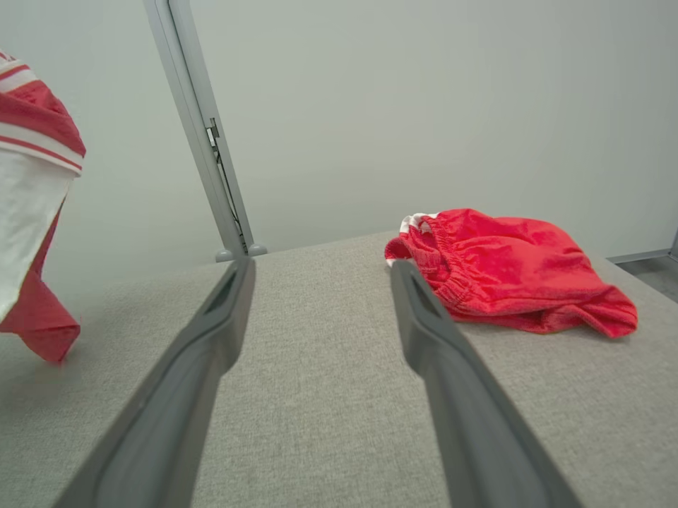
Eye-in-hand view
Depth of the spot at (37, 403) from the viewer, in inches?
9.5 inches
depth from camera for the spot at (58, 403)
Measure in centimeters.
24.0 centimeters
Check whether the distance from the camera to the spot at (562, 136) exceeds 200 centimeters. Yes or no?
no
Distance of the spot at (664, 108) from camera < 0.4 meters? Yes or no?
no
